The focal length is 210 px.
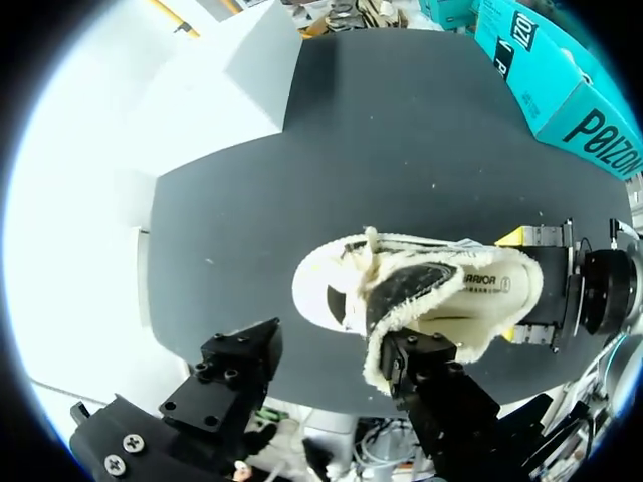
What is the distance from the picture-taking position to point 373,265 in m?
0.150

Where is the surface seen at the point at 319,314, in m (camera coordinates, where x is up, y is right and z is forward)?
(-0.061, -0.010, 0.191)

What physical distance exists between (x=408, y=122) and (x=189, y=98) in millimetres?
279

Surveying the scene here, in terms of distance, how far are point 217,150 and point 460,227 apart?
39.1 centimetres

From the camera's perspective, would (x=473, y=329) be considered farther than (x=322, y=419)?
No

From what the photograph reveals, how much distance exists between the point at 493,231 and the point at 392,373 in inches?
8.11

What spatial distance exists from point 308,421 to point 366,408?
0.757 metres

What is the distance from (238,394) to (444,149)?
289mm

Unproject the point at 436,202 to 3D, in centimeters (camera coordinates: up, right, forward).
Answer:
(5.2, 11.8, 21.3)

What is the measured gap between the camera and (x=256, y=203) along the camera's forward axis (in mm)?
276

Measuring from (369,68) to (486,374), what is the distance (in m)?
0.471

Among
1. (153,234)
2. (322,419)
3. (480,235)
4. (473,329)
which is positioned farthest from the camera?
(322,419)

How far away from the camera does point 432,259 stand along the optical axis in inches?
4.93

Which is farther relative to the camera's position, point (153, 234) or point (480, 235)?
point (153, 234)

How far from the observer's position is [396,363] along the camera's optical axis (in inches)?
3.21

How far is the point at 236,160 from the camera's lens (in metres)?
0.295

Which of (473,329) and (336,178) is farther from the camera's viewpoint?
(336,178)

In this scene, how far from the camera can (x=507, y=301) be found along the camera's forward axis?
15.4 cm

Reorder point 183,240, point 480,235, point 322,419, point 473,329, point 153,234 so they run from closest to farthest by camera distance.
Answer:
point 473,329 → point 480,235 → point 183,240 → point 153,234 → point 322,419

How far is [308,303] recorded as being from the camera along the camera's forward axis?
19.5 centimetres

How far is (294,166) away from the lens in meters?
0.264

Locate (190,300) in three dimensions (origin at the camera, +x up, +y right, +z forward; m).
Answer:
(-0.092, -0.247, 0.306)

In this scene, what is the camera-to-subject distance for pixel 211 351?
0.071 metres
